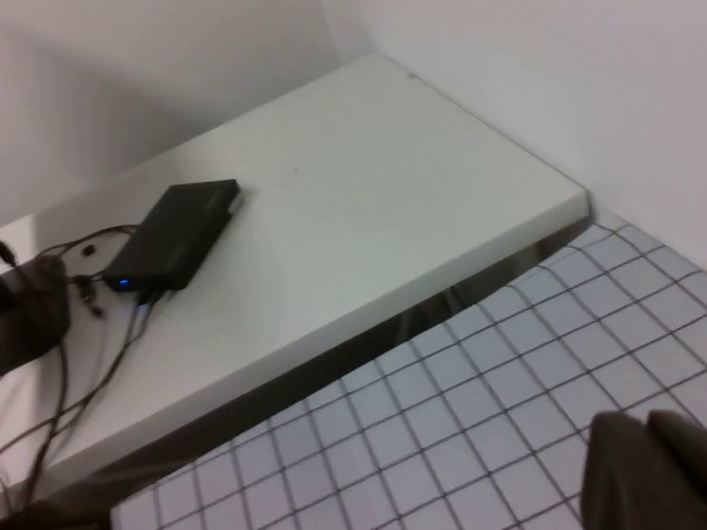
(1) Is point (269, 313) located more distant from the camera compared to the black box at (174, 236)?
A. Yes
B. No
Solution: B
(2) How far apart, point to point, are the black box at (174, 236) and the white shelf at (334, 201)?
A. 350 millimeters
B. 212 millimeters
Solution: B
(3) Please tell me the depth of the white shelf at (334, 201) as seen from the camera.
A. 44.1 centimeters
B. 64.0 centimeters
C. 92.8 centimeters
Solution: C
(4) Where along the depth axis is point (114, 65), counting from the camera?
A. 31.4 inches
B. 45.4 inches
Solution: B
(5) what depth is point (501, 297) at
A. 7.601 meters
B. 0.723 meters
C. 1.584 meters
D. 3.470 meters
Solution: B
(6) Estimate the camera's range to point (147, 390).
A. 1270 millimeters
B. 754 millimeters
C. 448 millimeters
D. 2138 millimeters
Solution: B
